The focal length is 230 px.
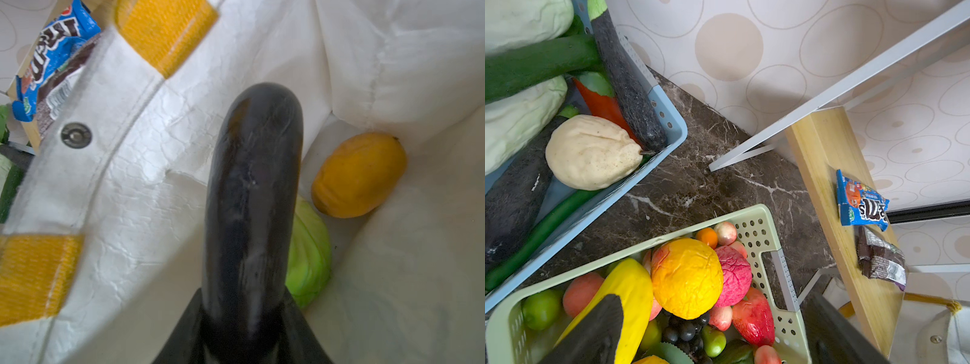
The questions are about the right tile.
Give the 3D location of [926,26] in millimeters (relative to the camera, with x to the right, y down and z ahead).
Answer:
(147, -108, 177)

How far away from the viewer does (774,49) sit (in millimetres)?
345

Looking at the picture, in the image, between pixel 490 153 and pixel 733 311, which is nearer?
pixel 490 153

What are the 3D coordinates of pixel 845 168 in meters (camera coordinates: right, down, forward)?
(0.170, -0.019, 0.342)

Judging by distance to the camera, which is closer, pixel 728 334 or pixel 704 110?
pixel 728 334

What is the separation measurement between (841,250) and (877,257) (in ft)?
0.17

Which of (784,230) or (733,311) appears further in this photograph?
(784,230)

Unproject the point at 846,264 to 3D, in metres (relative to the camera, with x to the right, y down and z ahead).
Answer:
(0.137, 0.089, 0.272)

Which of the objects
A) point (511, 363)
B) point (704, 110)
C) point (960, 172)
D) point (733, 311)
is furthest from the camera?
point (960, 172)

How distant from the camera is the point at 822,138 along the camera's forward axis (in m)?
0.32

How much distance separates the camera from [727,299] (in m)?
0.28

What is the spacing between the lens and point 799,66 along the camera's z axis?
36.7 cm

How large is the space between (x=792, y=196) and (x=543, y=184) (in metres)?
0.46

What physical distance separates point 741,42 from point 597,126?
0.24 m

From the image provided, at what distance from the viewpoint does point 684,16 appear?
0.31 metres

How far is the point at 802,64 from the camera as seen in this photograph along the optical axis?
365 millimetres

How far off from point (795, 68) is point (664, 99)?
0.756 feet

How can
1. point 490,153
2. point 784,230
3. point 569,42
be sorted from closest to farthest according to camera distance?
1. point 490,153
2. point 569,42
3. point 784,230

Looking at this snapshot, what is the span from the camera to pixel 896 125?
0.46 metres

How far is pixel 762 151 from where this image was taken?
0.50 m

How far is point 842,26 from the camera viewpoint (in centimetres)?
31.3

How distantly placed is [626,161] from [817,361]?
0.20 metres

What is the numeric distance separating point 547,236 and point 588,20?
213mm
